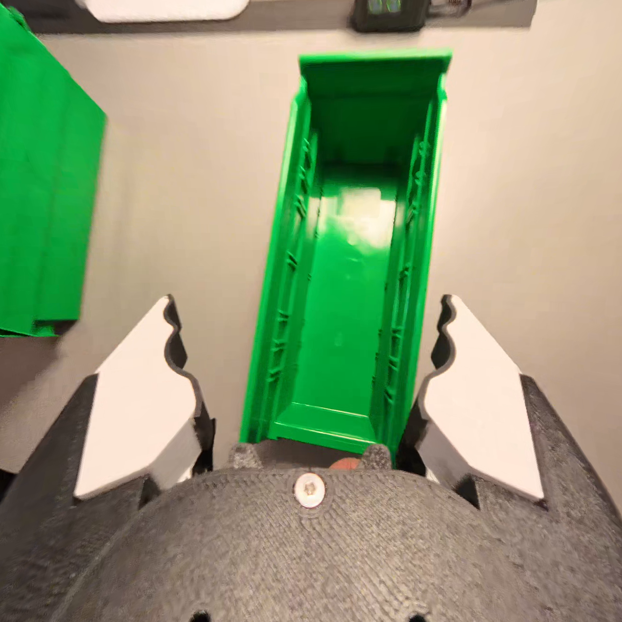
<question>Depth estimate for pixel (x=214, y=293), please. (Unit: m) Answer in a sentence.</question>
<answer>Pixel (x=214, y=293) lies at roughly 0.293 meters from the camera.</answer>
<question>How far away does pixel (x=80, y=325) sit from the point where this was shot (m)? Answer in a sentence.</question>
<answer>Pixel (x=80, y=325) appears at a camera distance of 0.314 meters.</answer>
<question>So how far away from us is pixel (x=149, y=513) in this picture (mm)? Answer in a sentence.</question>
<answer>Measured from the camera, pixel (x=149, y=513) is 47 millimeters away.</answer>
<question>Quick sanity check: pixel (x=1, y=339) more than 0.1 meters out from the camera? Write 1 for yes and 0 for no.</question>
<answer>1</answer>
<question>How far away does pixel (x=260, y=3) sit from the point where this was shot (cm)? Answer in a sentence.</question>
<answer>Pixel (x=260, y=3) appears at a camera distance of 31.6 centimeters.</answer>
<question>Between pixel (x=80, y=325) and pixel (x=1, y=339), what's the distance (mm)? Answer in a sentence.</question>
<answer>distance from pixel (x=80, y=325) to pixel (x=1, y=339) is roughly 114 millimeters</answer>
